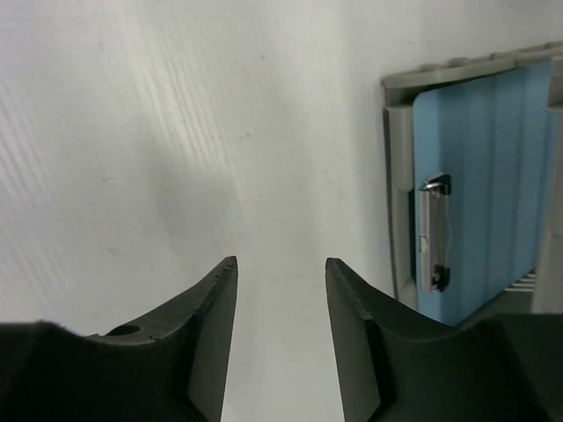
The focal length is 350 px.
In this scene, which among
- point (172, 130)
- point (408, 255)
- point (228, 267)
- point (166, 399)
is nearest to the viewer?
point (166, 399)

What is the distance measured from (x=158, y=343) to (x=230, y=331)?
68 mm

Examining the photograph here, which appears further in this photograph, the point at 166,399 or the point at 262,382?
the point at 262,382

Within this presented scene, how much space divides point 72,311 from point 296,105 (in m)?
0.174

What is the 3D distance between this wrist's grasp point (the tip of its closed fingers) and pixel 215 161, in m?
0.084

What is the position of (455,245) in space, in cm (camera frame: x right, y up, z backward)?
(13.9, -2.7, -28.3)

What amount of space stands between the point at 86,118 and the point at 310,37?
0.132 meters

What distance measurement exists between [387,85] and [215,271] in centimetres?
18.1

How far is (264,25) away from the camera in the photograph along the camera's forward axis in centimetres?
19.3

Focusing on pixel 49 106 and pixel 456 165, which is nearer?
pixel 49 106

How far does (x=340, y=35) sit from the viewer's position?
215 mm

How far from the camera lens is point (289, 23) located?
7.81 inches

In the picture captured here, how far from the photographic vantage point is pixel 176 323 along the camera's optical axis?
81mm

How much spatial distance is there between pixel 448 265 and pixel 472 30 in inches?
7.32

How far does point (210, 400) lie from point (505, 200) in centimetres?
30.1

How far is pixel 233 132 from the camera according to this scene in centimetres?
20.1

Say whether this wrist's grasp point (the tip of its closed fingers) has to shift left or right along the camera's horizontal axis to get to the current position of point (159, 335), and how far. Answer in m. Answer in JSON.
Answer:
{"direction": "left", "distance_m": 0.024}

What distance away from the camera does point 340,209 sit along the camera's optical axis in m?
0.252

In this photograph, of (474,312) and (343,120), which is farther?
(474,312)

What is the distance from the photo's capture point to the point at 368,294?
10.0cm

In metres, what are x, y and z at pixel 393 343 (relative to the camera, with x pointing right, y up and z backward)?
(0.019, -0.023, -0.060)

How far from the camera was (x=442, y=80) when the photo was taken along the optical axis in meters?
0.215

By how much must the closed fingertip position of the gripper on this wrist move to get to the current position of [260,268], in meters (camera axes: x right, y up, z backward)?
(-0.015, -0.014, -0.085)

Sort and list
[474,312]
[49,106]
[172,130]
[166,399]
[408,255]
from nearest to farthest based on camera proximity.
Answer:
[166,399] → [49,106] → [172,130] → [408,255] → [474,312]

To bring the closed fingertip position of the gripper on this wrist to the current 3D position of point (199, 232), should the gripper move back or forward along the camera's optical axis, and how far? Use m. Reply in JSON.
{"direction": "forward", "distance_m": 0.059}

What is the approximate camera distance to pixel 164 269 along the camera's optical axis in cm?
20.4

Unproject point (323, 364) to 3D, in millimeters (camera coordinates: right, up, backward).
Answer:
(31, -126, -287)
